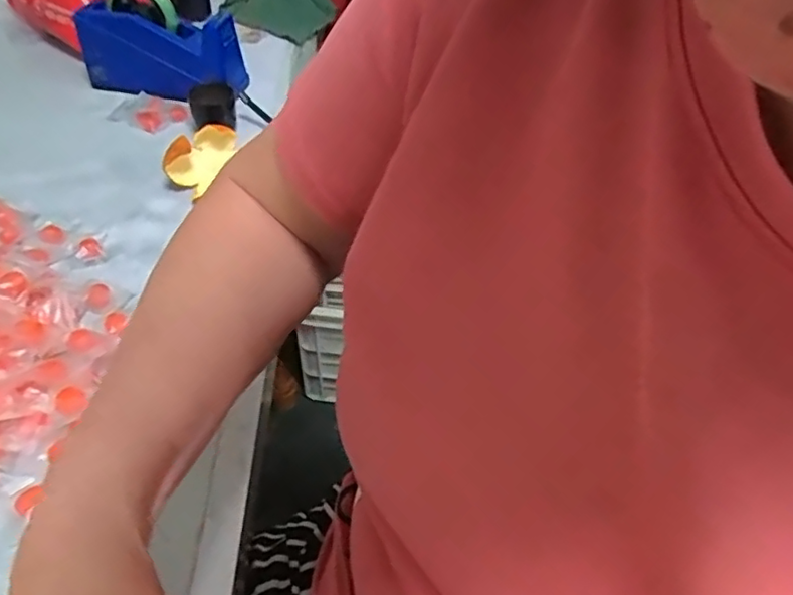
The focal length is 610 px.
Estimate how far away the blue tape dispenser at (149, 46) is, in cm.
77.5
